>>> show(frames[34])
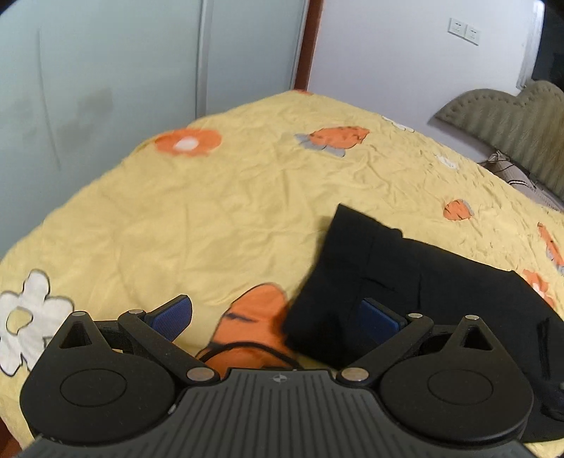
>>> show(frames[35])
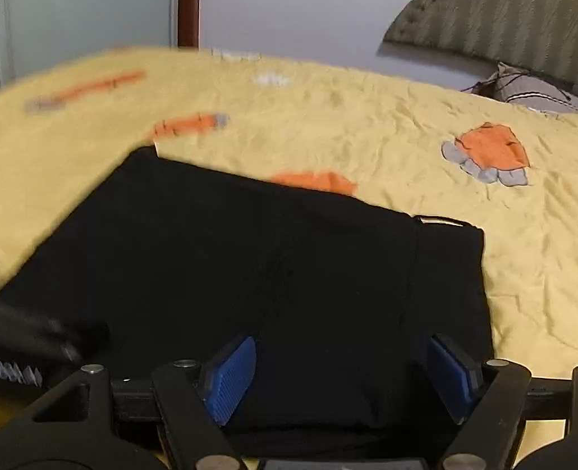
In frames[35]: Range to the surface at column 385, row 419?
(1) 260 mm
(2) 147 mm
(2) 147 mm

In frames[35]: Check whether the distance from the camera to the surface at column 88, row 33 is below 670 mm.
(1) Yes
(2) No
(2) No

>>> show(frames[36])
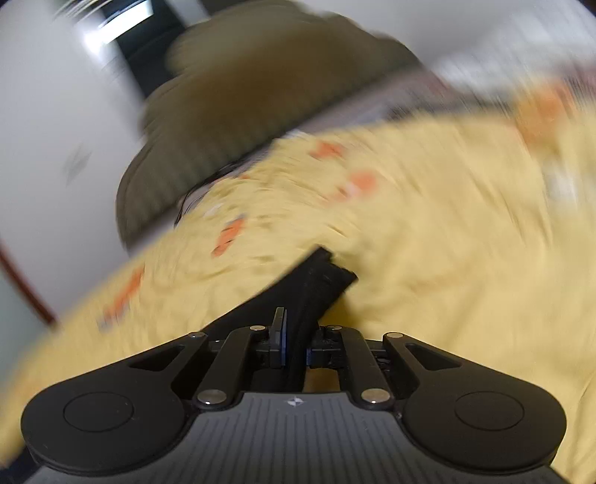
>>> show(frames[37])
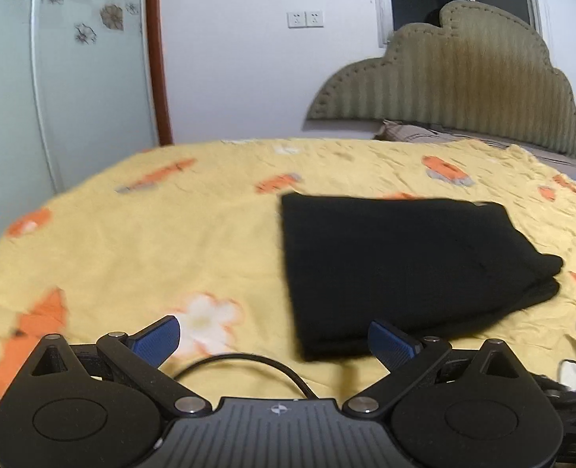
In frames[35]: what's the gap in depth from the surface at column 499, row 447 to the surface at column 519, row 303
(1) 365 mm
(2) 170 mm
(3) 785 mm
(2) 170 mm

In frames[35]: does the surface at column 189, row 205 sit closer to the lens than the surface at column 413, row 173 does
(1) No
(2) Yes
(2) Yes

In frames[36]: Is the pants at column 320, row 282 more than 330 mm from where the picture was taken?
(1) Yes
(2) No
(2) No

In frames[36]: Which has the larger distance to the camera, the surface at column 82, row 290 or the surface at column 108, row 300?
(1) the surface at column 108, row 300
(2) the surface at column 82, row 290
(2) the surface at column 82, row 290

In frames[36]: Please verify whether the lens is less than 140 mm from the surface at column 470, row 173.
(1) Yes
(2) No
(2) No

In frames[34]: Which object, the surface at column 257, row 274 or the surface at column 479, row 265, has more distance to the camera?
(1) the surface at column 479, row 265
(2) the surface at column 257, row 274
(1) the surface at column 479, row 265

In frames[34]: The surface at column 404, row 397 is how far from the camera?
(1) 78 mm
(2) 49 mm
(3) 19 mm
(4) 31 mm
(2) 49 mm

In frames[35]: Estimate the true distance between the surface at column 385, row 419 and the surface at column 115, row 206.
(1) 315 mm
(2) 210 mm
(2) 210 mm

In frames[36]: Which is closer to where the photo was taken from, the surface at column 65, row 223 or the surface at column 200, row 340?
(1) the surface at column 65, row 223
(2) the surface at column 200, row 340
(2) the surface at column 200, row 340

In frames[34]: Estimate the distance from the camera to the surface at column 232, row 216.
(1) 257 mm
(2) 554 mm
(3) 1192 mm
(1) 257 mm

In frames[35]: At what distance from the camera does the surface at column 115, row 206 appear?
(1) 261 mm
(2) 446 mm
(1) 261 mm

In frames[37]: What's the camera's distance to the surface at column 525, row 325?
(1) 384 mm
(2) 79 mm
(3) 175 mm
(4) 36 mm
(3) 175 mm

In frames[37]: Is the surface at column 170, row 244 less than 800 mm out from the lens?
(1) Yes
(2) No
(1) Yes

